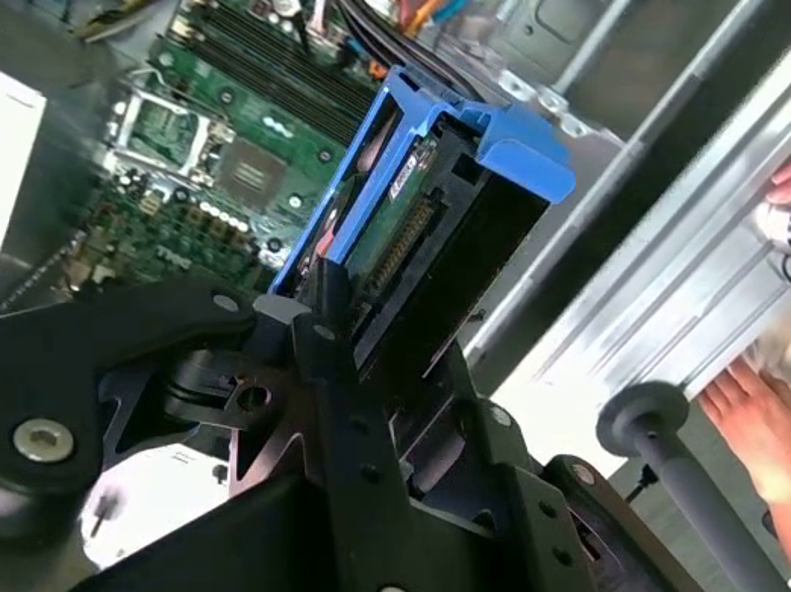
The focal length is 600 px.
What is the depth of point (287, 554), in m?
0.07
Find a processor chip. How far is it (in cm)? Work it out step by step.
Location: (250, 177)
Opposite edges: (222, 161), (278, 189)
Size in the image = √((278 − 222)² + (189 − 161)²) = 63 px
True size ≈ 4.2 cm
Distance from the camera = focal length × true size / size in the image = 600 × 4.2 / 63 = 40.0 cm
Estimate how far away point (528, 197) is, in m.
0.12
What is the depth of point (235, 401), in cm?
11.1
